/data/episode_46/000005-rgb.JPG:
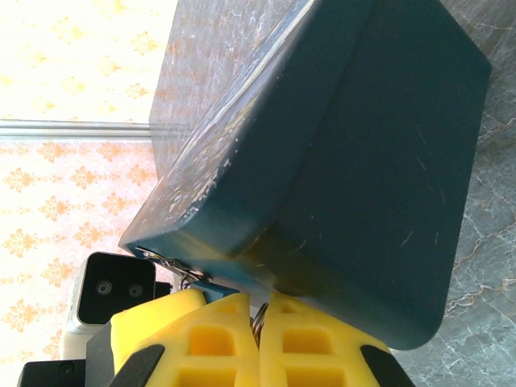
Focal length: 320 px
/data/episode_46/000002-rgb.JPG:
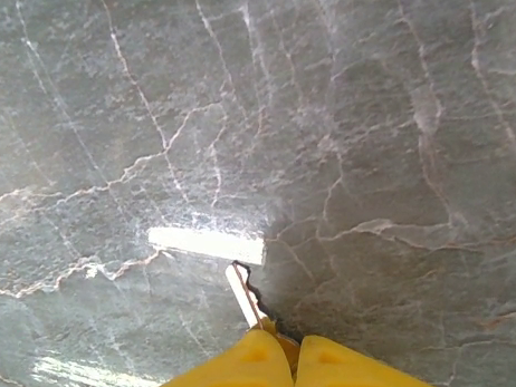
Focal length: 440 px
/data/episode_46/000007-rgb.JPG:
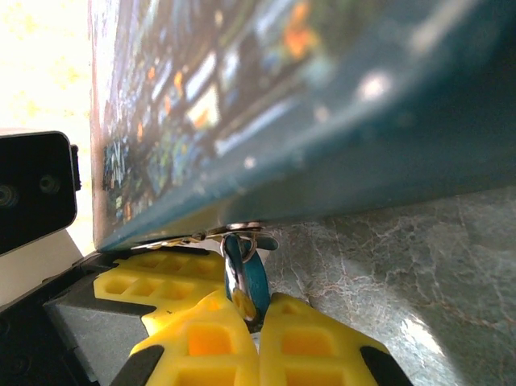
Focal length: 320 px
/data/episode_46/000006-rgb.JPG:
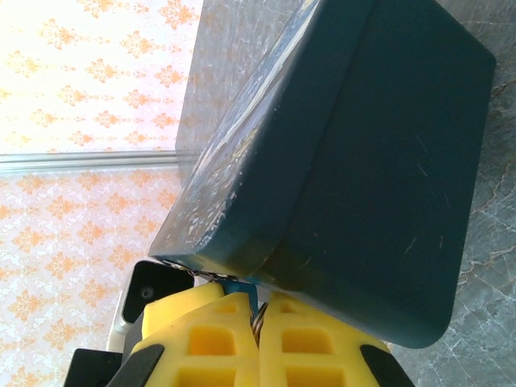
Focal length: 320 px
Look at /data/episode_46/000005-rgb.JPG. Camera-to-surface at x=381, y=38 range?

9.5 cm

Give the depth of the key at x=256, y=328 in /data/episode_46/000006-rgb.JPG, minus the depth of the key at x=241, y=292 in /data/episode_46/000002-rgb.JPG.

-2.3 cm

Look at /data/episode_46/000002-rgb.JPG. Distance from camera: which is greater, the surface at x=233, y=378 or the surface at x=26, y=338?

The surface at x=26, y=338

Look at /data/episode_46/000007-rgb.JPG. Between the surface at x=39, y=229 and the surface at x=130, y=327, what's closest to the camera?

The surface at x=130, y=327

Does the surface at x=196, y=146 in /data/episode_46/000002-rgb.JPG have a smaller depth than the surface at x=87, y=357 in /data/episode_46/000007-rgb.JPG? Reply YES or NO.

YES

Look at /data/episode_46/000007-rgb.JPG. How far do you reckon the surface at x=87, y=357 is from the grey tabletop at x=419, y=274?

11.3 cm

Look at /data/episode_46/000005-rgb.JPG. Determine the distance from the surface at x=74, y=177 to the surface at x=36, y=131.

13.1 cm

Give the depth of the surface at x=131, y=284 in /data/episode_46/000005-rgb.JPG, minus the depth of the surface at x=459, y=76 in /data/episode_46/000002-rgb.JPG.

12.2 cm

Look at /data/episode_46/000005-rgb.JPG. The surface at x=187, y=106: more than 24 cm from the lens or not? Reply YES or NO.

YES

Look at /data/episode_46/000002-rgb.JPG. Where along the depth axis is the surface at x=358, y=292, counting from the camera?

8.6 cm

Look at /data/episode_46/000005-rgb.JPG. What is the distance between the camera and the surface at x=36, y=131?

71.4 cm

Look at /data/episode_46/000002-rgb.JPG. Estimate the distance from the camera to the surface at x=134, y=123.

9.0 cm

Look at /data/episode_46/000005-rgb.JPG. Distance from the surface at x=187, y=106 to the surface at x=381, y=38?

44.1 cm

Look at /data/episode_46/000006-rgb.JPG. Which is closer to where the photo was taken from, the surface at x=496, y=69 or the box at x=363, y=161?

The box at x=363, y=161

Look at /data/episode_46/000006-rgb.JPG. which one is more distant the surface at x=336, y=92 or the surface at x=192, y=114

The surface at x=192, y=114

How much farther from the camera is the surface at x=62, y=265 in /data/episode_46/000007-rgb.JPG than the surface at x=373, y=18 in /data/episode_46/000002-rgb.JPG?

7.3 cm

